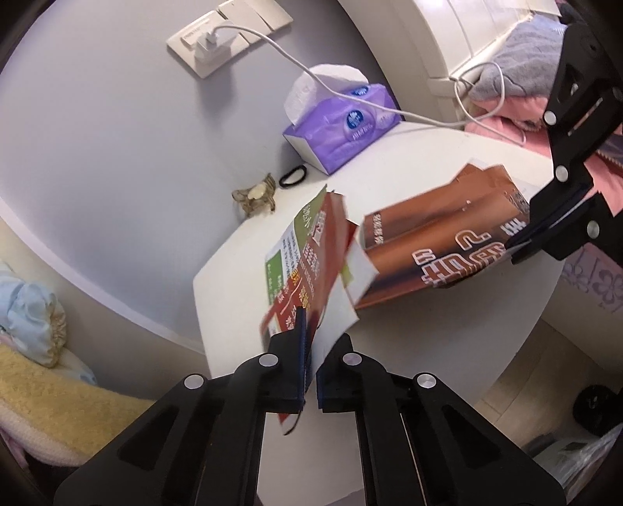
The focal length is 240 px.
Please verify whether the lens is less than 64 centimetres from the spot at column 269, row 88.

yes

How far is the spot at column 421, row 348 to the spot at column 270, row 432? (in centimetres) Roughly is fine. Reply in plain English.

Taking depth into account, the spot at column 421, row 348 and the spot at column 270, row 432 are 12 centimetres apart.

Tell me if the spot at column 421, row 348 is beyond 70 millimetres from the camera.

yes

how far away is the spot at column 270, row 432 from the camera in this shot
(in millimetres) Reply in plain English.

The spot at column 270, row 432 lies at roughly 141 millimetres from the camera.

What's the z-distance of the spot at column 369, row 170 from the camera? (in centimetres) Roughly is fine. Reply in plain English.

The z-distance from the camera to the spot at column 369, row 170 is 25 centimetres.

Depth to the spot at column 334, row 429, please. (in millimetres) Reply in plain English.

The camera sees the spot at column 334, row 429 at a depth of 123 millimetres.

